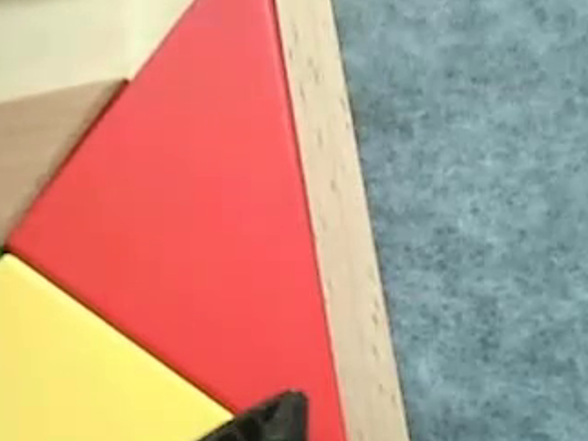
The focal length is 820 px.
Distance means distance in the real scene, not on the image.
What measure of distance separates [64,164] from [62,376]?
3.5cm

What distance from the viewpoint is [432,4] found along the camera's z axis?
0.151m

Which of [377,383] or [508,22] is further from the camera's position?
[508,22]

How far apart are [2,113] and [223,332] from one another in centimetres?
5.2

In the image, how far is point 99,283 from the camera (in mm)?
136

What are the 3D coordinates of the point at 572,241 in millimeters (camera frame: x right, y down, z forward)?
(49, 4, 140)

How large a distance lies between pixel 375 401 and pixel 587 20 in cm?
7.9

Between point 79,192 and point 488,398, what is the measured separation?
7.6 cm

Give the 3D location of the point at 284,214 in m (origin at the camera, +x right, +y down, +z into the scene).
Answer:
(-0.001, -0.001, 0.135)

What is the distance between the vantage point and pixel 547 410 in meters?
0.134

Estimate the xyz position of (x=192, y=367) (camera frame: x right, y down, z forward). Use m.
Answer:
(-0.016, 0.023, 0.132)

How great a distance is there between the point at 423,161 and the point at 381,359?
0.123 ft

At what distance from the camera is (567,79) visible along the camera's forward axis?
0.480ft

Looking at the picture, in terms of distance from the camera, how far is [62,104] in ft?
0.466

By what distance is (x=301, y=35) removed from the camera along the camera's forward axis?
14.2 cm

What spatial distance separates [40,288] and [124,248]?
0.015 metres

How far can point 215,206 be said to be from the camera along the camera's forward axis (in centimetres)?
13.7

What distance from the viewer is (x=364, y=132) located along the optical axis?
0.483 ft

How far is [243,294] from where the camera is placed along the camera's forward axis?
0.133 meters
